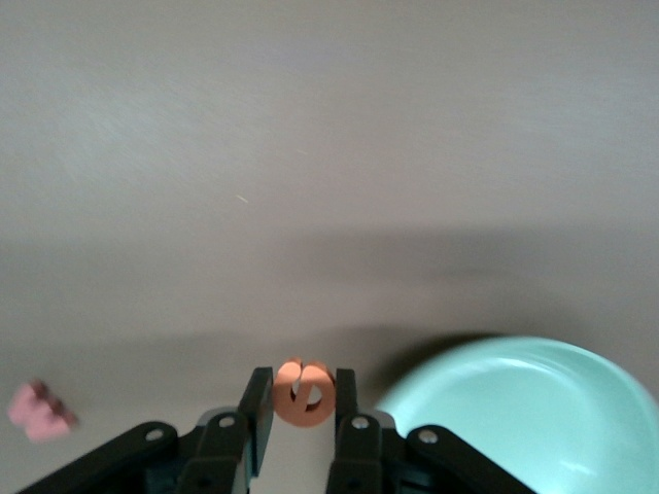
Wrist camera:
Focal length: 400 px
Given the spot at 561,94 and the spot at 91,468, the farther one from the lens is the spot at 561,94.
From the viewpoint of this photo, the spot at 324,260 is 23.7 centimeters away.
The estimated depth of the spot at 384,277 from the camera is 24.0 centimeters.
The distance between the lens and the green plate near 525,413 is 25.4 centimeters.
The range from the camera to the spot at 486,433 is 25.6 centimeters.
Measured in 3D, the distance from the spot at 384,277 to the green plate near 525,413 is 12.9 centimeters.
The spot at 128,348 has a depth from the camera of 24.1 centimeters.
The spot at 486,433 and the spot at 561,94 sit about 21.4 centimeters from each other.
